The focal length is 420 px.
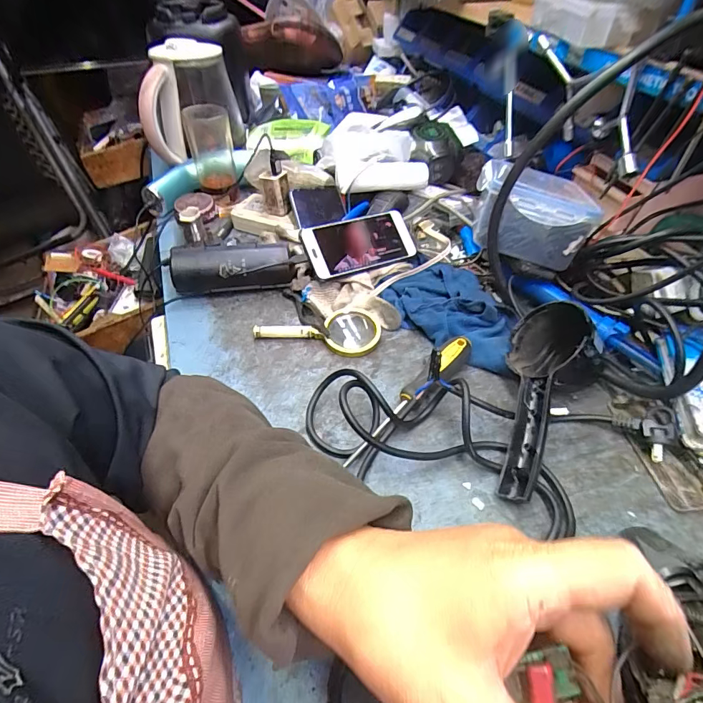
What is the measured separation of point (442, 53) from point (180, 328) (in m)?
0.76

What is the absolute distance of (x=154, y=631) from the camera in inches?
8.19

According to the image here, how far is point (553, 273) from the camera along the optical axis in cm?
51.0

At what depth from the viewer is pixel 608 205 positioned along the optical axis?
0.55 m

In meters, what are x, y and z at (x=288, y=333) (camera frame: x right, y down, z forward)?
(-0.077, -0.022, 0.511)

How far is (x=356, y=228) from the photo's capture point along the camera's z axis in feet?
1.90

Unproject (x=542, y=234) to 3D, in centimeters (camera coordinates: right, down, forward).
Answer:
(21.8, -13.4, 48.2)

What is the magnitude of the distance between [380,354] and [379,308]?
67 millimetres

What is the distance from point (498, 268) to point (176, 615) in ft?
1.55

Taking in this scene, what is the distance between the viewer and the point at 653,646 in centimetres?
16.6

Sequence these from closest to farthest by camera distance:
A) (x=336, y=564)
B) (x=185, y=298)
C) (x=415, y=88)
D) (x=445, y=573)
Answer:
(x=445, y=573), (x=336, y=564), (x=185, y=298), (x=415, y=88)

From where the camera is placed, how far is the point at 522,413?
0.41m

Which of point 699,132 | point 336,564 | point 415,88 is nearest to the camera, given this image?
point 336,564

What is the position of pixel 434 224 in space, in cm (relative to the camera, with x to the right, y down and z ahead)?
(13.1, -20.1, 66.7)

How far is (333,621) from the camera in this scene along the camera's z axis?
184 millimetres

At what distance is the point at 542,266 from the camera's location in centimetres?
50.3

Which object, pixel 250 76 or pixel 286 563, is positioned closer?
pixel 286 563

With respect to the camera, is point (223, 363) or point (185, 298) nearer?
point (223, 363)

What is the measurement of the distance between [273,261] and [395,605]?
17.44 inches

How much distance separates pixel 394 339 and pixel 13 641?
42.4 centimetres

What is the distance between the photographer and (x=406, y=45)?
2.850ft

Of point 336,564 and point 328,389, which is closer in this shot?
point 336,564

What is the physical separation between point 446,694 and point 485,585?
0.04 meters
